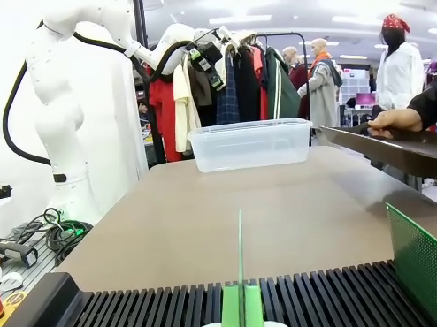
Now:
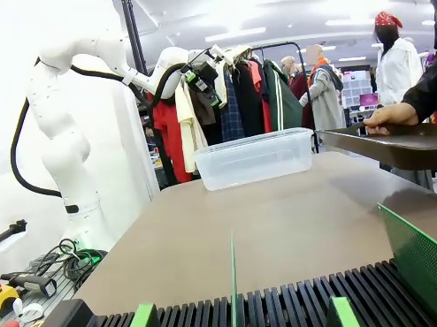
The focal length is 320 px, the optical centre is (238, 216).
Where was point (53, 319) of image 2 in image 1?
[38, 292]
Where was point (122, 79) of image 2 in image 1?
[124, 50]
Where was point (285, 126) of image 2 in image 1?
[281, 115]
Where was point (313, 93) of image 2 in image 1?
[312, 85]
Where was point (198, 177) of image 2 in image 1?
[190, 157]
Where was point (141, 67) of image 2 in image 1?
[143, 42]
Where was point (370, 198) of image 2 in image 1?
[368, 196]
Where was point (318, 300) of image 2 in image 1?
[316, 294]
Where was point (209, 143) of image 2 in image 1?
[202, 124]
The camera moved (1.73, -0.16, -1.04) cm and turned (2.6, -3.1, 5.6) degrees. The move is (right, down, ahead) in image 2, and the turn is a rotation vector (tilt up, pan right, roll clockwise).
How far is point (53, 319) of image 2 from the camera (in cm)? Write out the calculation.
In image 1: (38, 292)
Lens distortion: too large to triangulate
Depth ≈ 25.6 cm
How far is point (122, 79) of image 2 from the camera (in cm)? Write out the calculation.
In image 1: (124, 50)
Lens distortion: too large to triangulate
Depth ≈ 93.3 cm
